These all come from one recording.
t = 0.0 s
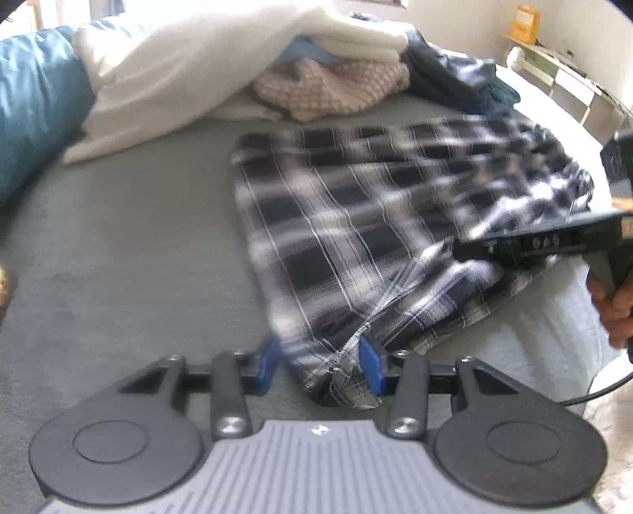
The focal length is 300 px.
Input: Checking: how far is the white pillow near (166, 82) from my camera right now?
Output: 288mm
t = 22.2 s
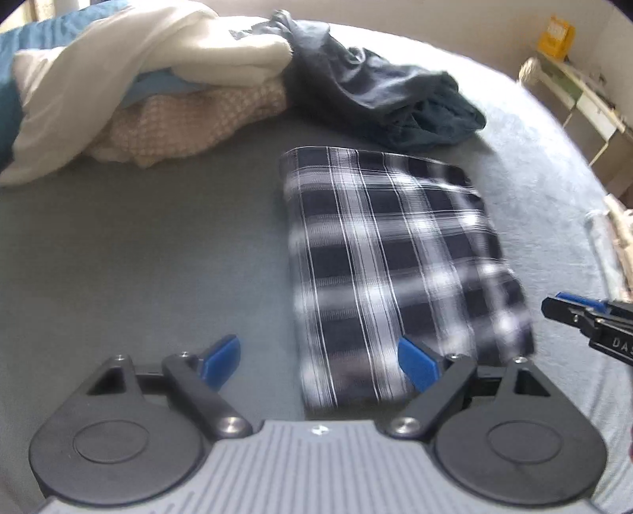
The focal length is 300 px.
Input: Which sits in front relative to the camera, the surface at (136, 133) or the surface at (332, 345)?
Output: the surface at (332, 345)
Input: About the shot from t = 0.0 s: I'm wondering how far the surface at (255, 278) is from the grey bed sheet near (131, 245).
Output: 127mm
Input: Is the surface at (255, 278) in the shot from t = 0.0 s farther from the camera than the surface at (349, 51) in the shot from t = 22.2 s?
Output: no
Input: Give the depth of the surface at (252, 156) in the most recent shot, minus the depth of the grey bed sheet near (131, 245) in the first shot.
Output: 101mm
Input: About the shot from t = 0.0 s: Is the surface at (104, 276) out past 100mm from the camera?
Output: yes
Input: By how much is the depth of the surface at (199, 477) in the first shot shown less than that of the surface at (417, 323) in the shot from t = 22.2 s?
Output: 185mm
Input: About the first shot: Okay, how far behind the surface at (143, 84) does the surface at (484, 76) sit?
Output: 99mm
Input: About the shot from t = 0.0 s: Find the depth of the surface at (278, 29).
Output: 272mm
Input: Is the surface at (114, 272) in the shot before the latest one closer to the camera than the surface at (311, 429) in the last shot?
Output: no
